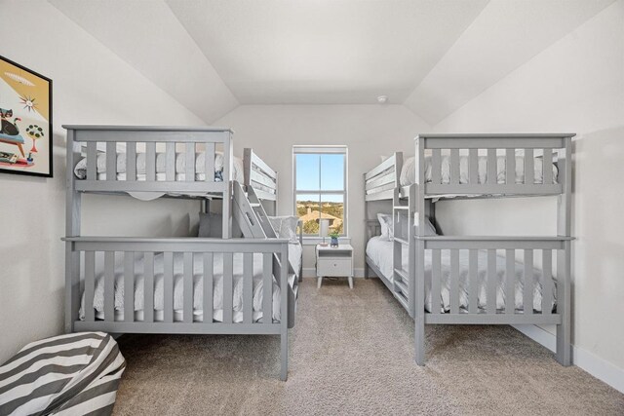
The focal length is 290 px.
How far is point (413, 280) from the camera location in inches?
82.4

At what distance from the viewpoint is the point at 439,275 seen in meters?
1.95

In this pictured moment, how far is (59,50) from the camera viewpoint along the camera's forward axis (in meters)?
1.87

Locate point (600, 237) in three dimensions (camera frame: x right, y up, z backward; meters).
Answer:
(1.78, -0.18, -1.81)

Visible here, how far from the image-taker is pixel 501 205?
9.15ft

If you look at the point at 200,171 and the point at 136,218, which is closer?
the point at 200,171

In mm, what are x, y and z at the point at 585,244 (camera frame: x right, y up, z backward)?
(1778, -235, -1904)

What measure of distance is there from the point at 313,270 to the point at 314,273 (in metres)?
0.05

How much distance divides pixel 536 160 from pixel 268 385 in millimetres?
2257

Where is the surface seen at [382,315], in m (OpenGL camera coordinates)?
(0.67, -1.02, -2.79)

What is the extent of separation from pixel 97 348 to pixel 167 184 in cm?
97

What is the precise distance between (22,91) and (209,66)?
1.74 metres

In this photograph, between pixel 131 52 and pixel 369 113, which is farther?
pixel 369 113

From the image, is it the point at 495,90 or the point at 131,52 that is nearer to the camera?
the point at 131,52

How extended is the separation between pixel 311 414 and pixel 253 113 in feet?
12.5

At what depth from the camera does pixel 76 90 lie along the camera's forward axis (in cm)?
201

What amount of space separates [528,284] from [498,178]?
724mm

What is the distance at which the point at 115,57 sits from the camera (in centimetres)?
235

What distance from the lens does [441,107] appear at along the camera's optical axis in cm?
375

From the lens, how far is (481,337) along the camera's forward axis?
2.32 metres

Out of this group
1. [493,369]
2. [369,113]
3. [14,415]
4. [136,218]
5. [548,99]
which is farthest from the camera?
[369,113]

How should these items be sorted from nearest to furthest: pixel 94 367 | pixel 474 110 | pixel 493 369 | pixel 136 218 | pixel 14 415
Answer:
pixel 14 415 < pixel 94 367 < pixel 493 369 < pixel 136 218 < pixel 474 110

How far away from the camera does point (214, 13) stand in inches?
88.7
